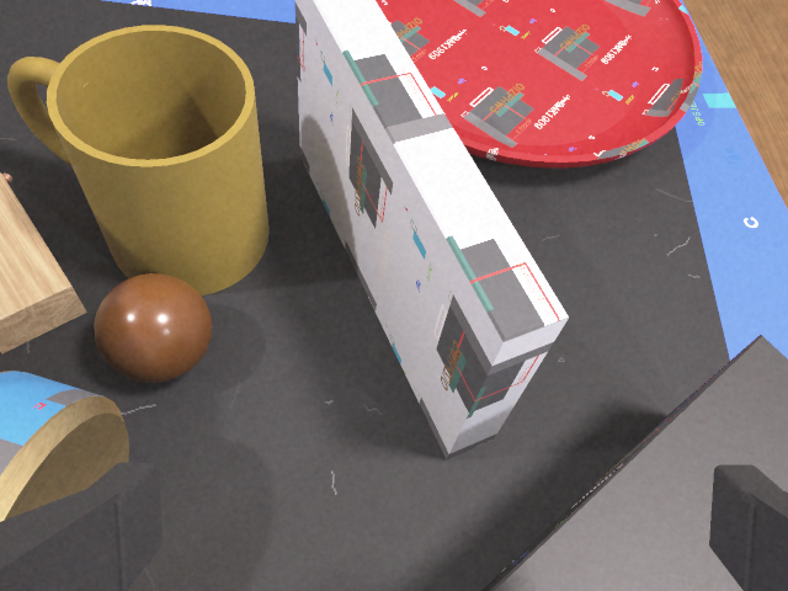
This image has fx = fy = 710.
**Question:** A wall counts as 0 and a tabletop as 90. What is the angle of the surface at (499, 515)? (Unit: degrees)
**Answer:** 90°

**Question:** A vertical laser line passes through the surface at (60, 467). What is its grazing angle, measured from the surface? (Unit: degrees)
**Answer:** 0°

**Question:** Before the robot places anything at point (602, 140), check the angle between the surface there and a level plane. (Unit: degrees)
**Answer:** 22°

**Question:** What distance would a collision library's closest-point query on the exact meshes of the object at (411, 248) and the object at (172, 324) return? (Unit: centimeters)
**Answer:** 6.7 centimetres

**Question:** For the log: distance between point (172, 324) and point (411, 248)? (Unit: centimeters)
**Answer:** 9.3 centimetres

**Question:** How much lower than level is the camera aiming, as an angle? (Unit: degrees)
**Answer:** 59°

